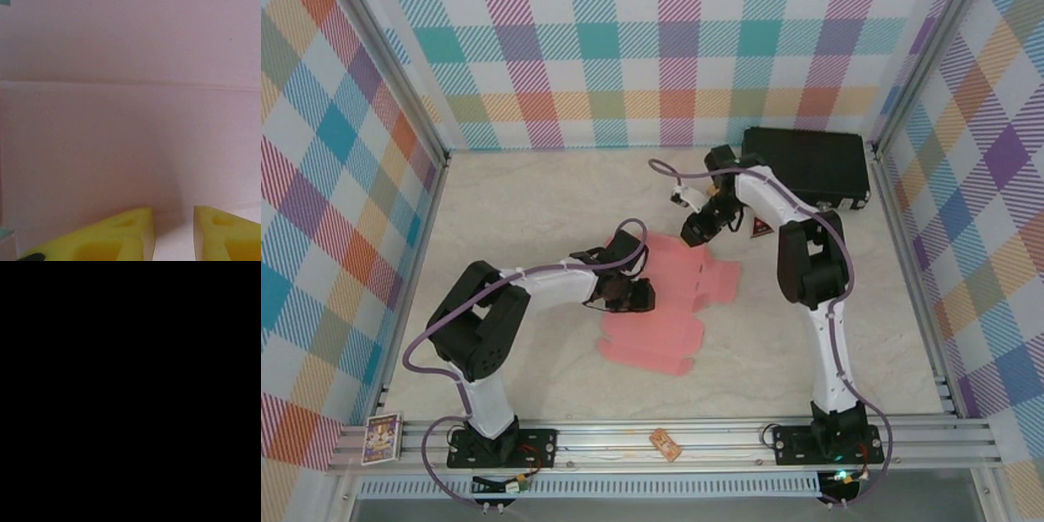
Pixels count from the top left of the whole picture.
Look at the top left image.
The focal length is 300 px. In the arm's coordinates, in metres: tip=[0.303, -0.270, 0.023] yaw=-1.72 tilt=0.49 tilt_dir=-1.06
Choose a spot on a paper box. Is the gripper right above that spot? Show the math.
Paper box: pixel (189, 42)
Going straight down, the gripper lands at: (168, 218)
Offset right in the picture ~ 0.006 m
Offset up in the picture ~ 0.055 m
Picture right, in the arm's axes = (cos(yaw), sin(yaw)) = (cos(-1.72), sin(-1.72)) = (-0.149, -0.989)
Picture up, in the arm's axes = (-sin(yaw), cos(yaw)) = (0.989, -0.149)
Move = offset right * picture right + offset up * picture up = 0.006 * (-0.149, -0.989) + 0.055 * (0.989, -0.149) = (0.054, -0.014) m
Goal = tip + move = (0.303, -0.270) + (0.054, -0.014) = (0.357, -0.284) m
Distance to move = sqrt(0.054**2 + (-0.014)**2) = 0.056 m
Lined up (within 0.02 m)? 0.056 >= 0.02, so no
